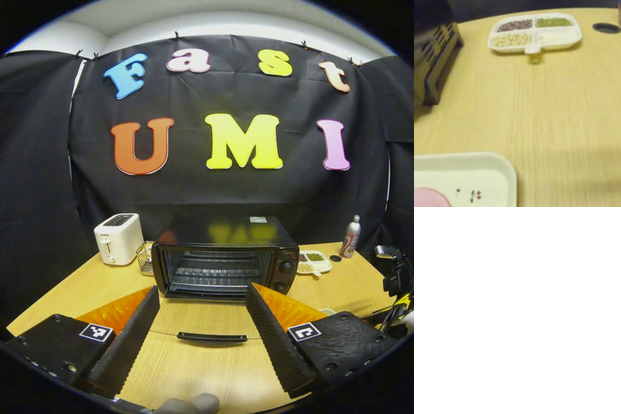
Measured from the camera, the table at (609,123) is 20 cm away.
The white tray at (498,171) sits 18 cm from the camera.
The 3D distance between the spot at pixel (423,24) and the table at (609,123) comes to 28 cm.
The spot at pixel (423,24) lies at roughly 27 cm from the camera.
The spot at pixel (520,173) appears at a camera distance of 18 cm.
A string stretched from the white tray at (498,171) to the spot at pixel (520,173) would measure 2 cm.
